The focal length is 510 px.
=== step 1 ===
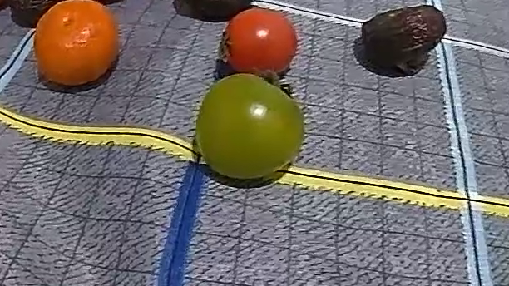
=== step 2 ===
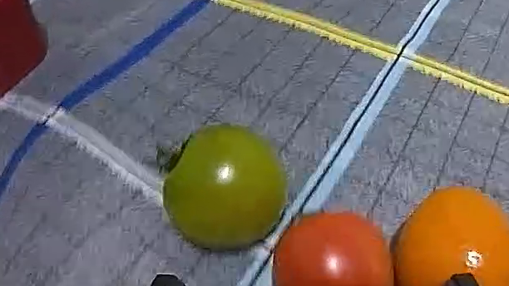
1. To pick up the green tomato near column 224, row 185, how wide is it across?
That'd be about 3.8 cm.
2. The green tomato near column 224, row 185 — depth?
I'd estimate 14.3 cm.
